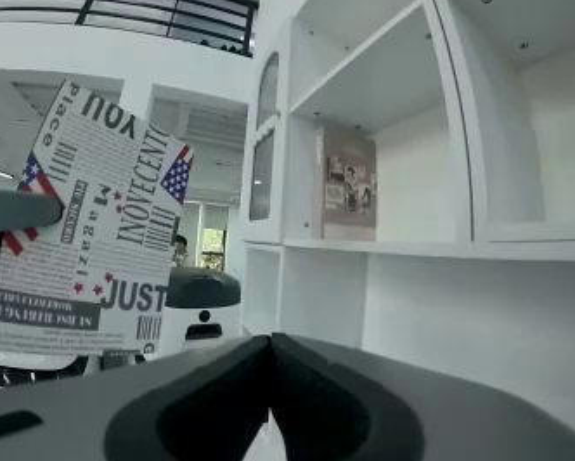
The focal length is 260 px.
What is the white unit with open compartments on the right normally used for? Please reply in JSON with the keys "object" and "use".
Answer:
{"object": "white shelving unit", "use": "storing and displaying things such as books"}
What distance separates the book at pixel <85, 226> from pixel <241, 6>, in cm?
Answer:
292.6 centimeters
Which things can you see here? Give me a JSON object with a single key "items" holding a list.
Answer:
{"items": ["white shelving unit", "book-like item with pictures on its cover", "flat item with a newsprint and flag pattern", "dark gripper", "railing", "window"]}
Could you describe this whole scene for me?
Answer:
A camera on a gripper looks up at a white shelving unit in a bright indoor space, with a pinkish-brown book-like item standing on one shelf. On the left, a flat item printed with newspaper-style lettering, barcodes and flag motifs is held by another dark gripper. Behind it are an upper level with a dark railing and a window in the distance.
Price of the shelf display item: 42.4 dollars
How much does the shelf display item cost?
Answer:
The shelf display item costs 42.4 dollars.
